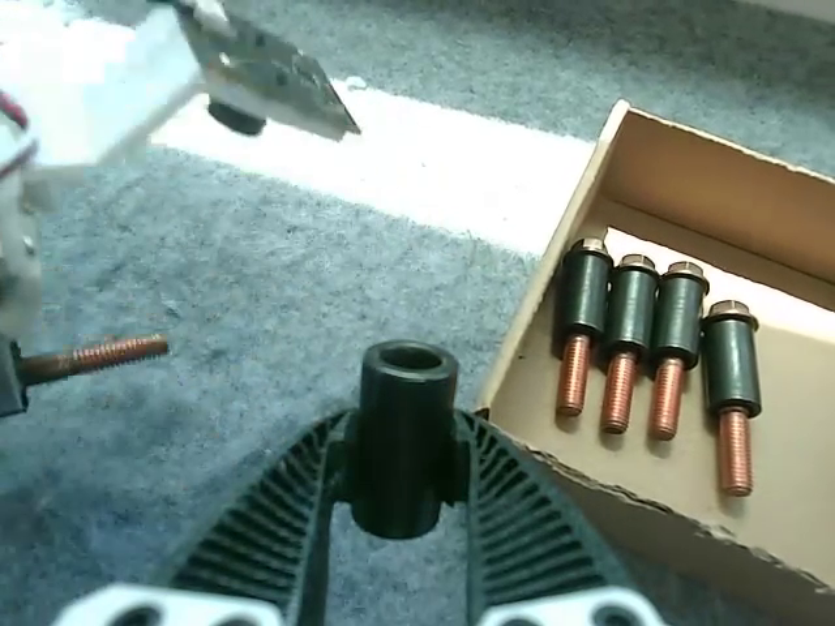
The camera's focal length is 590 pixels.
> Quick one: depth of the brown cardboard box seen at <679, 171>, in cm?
25.2 cm.
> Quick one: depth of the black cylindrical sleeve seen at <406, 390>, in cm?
11.3 cm.
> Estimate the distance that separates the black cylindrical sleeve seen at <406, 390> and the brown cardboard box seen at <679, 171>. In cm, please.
19.3 cm.
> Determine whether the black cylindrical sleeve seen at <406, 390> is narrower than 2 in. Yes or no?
Yes.
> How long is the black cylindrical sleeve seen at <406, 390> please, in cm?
4.0 cm.
